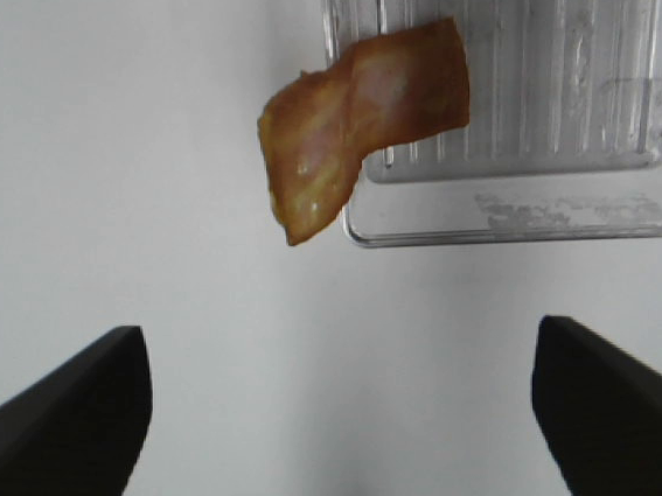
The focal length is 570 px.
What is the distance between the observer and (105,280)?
0.27 m

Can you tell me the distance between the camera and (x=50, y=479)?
0.09 m

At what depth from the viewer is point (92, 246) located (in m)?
0.26

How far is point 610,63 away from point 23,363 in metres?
0.29

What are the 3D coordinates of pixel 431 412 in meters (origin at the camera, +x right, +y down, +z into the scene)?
(0.049, 0.079, 0.285)

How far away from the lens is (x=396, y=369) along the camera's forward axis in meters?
0.28

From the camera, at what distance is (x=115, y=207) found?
9.94 inches

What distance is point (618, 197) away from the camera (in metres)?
0.23

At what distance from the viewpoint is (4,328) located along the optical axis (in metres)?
0.28

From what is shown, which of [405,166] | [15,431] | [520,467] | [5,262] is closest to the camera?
[15,431]

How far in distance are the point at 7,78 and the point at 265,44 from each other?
0.11 metres

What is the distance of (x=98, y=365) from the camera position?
0.10m

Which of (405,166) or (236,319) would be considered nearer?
(405,166)

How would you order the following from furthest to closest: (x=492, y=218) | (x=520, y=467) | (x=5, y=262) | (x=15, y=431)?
(x=520, y=467) > (x=5, y=262) > (x=492, y=218) > (x=15, y=431)

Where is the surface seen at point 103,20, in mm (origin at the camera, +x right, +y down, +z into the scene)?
(-88, -88, 221)

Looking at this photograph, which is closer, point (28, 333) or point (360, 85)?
point (360, 85)

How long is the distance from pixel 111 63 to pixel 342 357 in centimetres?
16.3

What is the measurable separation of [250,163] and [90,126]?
67mm

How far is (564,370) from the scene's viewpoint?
10.8 cm

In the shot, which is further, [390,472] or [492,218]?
[390,472]

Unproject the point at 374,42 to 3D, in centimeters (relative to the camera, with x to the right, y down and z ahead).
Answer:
(1.6, -7.8, 21.3)

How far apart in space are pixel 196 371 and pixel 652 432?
9.15 inches

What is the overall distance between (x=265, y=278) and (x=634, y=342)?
167 millimetres
